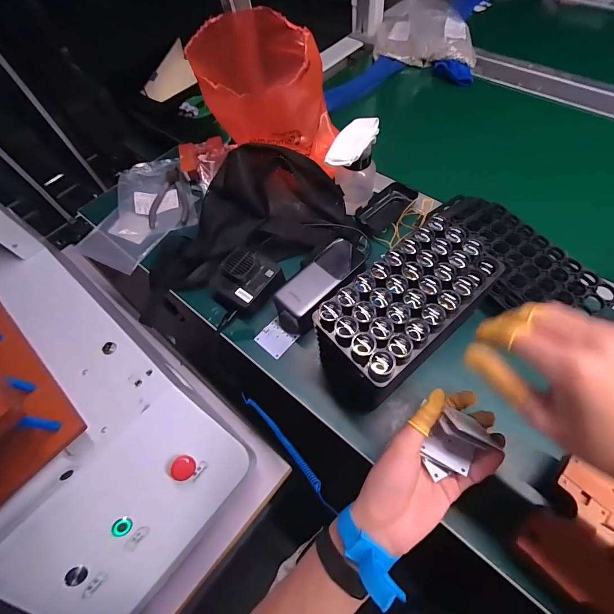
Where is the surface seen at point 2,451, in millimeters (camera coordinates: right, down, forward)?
(-313, 147, 369)

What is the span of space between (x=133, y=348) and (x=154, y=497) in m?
0.193

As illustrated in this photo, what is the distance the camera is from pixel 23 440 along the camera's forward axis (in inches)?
14.82

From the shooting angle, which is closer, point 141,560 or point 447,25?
point 141,560

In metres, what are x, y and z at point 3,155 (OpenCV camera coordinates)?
(-0.863, -0.439, 0.974)

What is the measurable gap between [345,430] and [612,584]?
0.868 feet

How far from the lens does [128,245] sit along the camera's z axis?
0.538 metres

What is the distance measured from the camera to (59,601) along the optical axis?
39.6 cm

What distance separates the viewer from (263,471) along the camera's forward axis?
0.559 meters

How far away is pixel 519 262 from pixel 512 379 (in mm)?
244

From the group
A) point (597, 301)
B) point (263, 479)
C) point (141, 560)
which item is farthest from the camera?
point (263, 479)

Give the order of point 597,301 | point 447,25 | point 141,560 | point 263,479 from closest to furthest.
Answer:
point 597,301 → point 141,560 → point 263,479 → point 447,25

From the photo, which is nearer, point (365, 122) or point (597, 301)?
point (597, 301)

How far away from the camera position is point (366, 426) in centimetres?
40.4

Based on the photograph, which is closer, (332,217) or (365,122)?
(365,122)

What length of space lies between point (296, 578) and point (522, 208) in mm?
706

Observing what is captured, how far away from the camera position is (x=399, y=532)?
0.914 ft

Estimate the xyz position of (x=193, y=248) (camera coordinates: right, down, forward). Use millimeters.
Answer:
(-161, -86, 479)

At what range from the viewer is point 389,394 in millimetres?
405

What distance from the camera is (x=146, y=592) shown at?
44.2cm

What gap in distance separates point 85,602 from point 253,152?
0.580 metres

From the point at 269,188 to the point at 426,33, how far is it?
22.94 inches

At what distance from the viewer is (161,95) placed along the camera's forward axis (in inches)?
38.61
